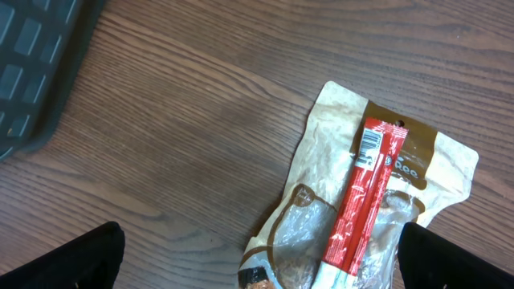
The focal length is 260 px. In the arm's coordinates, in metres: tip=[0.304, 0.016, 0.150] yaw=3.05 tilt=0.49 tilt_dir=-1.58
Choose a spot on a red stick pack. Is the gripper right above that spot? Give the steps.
Red stick pack: at (384, 136)
Where the gripper would land: (264, 185)
Gap right in the image ~ 0.099 m
Gap up in the image ~ 0.047 m
Image right, in the arm's axes = (cos(yaw), sin(yaw)) = (cos(3.05), sin(3.05)) = (-0.996, 0.091)
Image up, in the arm's axes = (-sin(yaw), cos(yaw)) = (-0.091, -0.996)
Move = gap right * image right + gap up * image up = 0.099 * (-0.996, 0.091) + 0.047 * (-0.091, -0.996) = (-0.103, -0.038) m
New position = tip + move = (0.304, 0.016) + (-0.103, -0.038) = (0.201, -0.022) m
Length of the move = sqrt((-0.103)**2 + (-0.038)**2) = 0.110 m
Lined up (within 0.02 m)? 0.110 >= 0.02, so no
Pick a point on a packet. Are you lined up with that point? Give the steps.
Packet: at (429, 185)
Where the gripper would land: (264, 185)
Gap right in the image ~ 0.141 m
Gap up in the image ~ 0.006 m
Image right, in the arm's axes = (cos(yaw), sin(yaw)) = (cos(3.05), sin(3.05)) = (-0.996, 0.091)
Image up, in the arm's axes = (-sin(yaw), cos(yaw)) = (-0.091, -0.996)
Move = gap right * image right + gap up * image up = 0.141 * (-0.996, 0.091) + 0.006 * (-0.091, -0.996) = (-0.141, 0.007) m
New position = tip + move = (0.304, 0.016) + (-0.141, 0.007) = (0.163, 0.023) m
Length of the move = sqrt((-0.141)**2 + 0.007**2) = 0.141 m
Lined up (within 0.02 m)? 0.141 >= 0.02, so no
